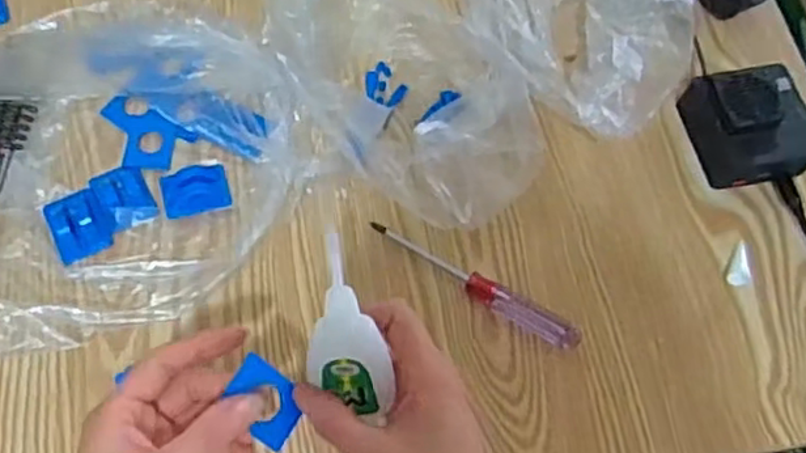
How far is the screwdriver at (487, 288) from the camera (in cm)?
51.7
